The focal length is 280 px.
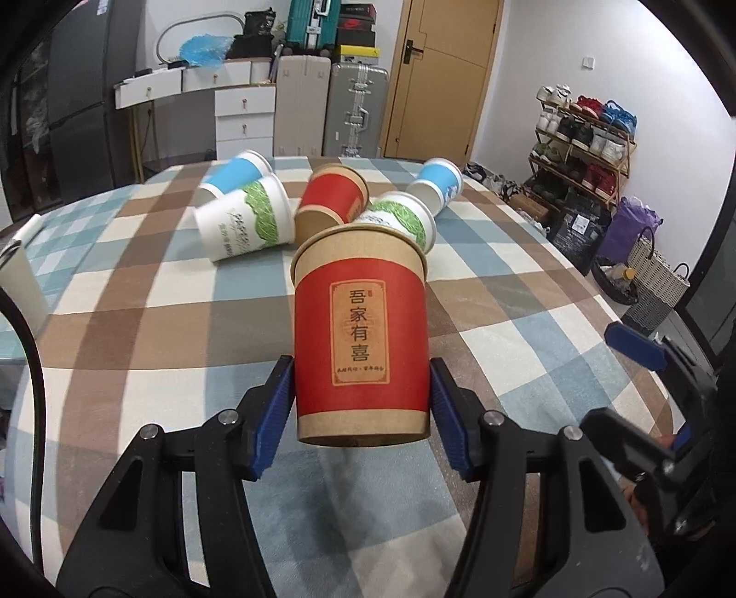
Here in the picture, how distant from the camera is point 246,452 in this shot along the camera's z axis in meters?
0.066

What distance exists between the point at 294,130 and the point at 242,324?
1725 millimetres

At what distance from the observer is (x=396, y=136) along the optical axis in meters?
2.323

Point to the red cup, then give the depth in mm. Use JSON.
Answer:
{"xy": [361, 341], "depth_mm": 105}

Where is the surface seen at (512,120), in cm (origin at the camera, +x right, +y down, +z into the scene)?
(149.6, -170.7, 214.4)

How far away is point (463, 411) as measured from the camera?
8.4cm

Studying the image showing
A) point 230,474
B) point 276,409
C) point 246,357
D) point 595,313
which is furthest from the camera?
point 595,313

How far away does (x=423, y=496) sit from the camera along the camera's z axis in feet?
0.488

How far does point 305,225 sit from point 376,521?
0.276m

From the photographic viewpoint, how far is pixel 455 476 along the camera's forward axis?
0.529 ft

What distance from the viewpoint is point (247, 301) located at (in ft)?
0.839

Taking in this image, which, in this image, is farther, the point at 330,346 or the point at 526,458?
the point at 330,346

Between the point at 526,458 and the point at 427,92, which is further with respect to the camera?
the point at 427,92

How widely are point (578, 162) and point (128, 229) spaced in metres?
2.582

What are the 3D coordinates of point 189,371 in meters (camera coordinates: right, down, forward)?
(-0.136, 0.063, 0.187)

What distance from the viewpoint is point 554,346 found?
0.907 ft

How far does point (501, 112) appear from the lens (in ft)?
7.358

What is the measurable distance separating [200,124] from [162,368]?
215.3 cm
